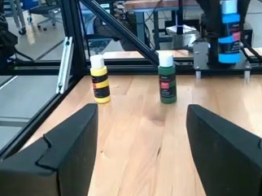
**Question:** how far sideways is the green bottle at column 167, row 78 from the tool tip
A. left 0.077 meters
B. right 0.077 meters
**Answer:** B.

**Question:** Report the distance the green bottle at column 167, row 78 lies ahead of the fingertips along the gripper's heading.
A. 0.703 meters
B. 0.200 meters
C. 0.374 meters
**Answer:** C.

**Question:** For alignment with the yellow bottle at column 99, row 79, is a left correction of the hand required?
A. No
B. Yes
**Answer:** B.

